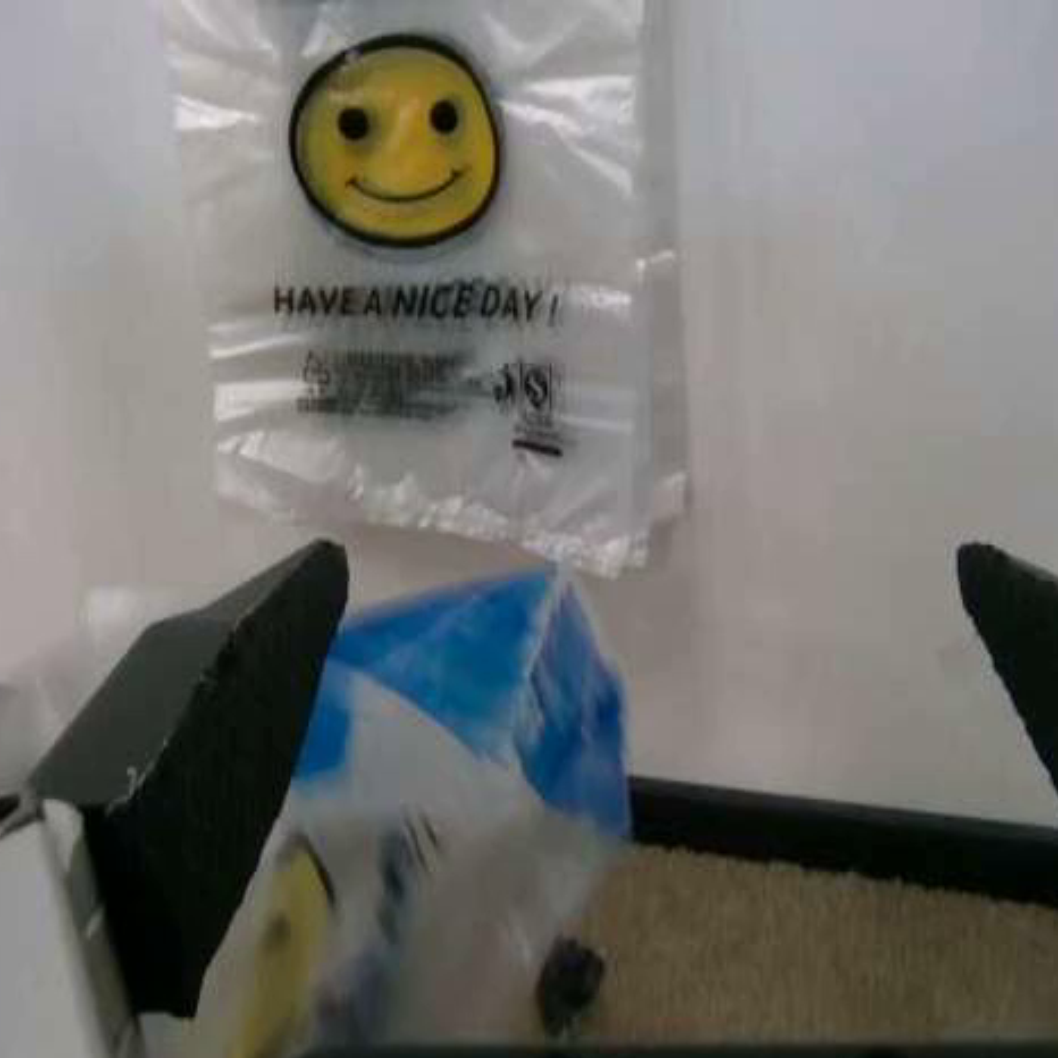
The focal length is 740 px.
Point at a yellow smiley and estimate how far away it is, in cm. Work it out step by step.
Pixel: (391, 130)
Edge pixels: (300, 182), (490, 107)
Size in pixels = √((490 − 300)² + (182 − 107)²) = 204 px
True size ≈ 12.4 cm
Depth = focal length × true size ÷ size in pixels = 740 × 12.4 ÷ 204 = 45.0 cm
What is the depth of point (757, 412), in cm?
45.9
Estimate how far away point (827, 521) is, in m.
0.472
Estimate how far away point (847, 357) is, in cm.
43.4
